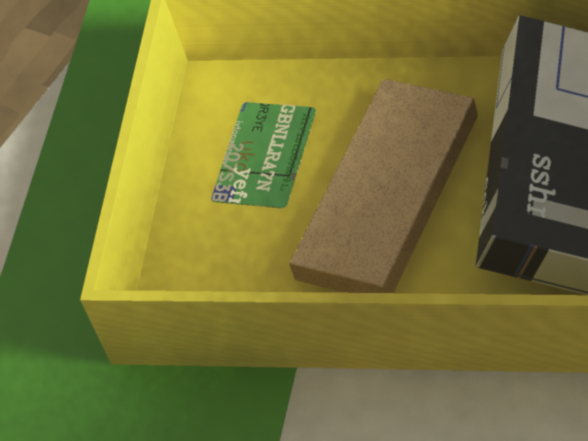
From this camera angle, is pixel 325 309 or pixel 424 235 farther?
pixel 424 235

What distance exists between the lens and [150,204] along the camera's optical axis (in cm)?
161.0

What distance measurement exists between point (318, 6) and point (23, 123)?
233 mm

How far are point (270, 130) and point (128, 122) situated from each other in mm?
113

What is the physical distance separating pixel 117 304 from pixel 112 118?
225 mm

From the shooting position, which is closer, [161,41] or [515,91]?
[515,91]

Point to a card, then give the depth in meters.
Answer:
[264, 154], 1.628 meters

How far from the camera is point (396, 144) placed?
1.585 metres

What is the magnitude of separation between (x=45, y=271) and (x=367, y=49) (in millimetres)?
270

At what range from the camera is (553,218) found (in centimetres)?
147.9

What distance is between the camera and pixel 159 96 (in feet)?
5.347

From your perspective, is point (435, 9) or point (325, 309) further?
point (435, 9)

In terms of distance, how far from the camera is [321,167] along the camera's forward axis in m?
1.613

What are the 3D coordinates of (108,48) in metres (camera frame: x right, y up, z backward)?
(-0.133, 0.124, -1.720)

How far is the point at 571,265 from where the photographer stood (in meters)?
1.474

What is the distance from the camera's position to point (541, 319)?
4.715ft

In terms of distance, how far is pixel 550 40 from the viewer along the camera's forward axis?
155.5 centimetres

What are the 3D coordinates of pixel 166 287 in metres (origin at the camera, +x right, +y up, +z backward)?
(-0.084, -0.044, -1.580)
